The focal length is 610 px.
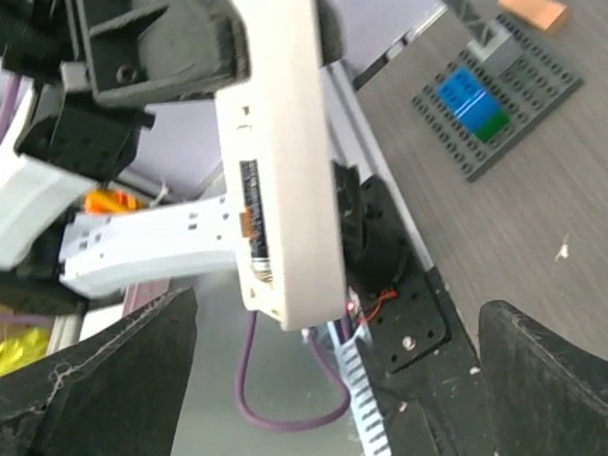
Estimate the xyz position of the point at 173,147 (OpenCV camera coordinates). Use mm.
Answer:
(-168, -106, 811)

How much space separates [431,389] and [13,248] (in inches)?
13.62

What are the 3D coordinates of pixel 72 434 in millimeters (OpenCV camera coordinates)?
(-31, 28, 84)

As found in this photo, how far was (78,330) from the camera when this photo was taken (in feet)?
2.799

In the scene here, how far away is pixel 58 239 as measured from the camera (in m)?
0.530

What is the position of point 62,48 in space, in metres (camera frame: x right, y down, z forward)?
(-0.117, -0.087, 0.305)

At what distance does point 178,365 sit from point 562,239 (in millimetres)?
397

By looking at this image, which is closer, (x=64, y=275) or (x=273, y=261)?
(x=273, y=261)

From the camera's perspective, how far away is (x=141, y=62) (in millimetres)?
210

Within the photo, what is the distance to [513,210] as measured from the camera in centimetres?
50.0

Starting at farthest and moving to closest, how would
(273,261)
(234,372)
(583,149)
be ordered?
(234,372) → (583,149) → (273,261)

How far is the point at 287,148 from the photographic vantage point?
15.6 cm

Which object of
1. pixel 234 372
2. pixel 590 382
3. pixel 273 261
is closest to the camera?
pixel 590 382

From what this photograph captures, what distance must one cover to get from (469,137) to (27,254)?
0.392 metres

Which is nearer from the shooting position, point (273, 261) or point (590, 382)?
point (590, 382)

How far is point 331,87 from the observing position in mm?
740

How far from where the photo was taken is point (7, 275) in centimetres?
50.6

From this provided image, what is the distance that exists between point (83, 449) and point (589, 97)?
499mm

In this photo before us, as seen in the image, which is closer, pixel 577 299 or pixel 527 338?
pixel 527 338

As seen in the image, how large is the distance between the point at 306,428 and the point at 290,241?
43.8 cm

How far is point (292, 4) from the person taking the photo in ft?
0.501

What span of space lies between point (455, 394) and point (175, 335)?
388mm

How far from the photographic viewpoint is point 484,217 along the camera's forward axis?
1.697ft
